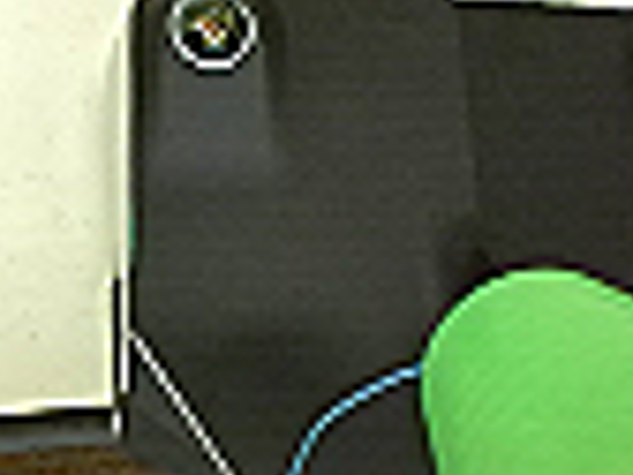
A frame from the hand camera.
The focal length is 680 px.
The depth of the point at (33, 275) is 27.1 inches.
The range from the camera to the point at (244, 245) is 16.8 inches.
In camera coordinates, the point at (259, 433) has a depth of 15.5 inches.
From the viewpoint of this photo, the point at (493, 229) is 19.0 inches away.
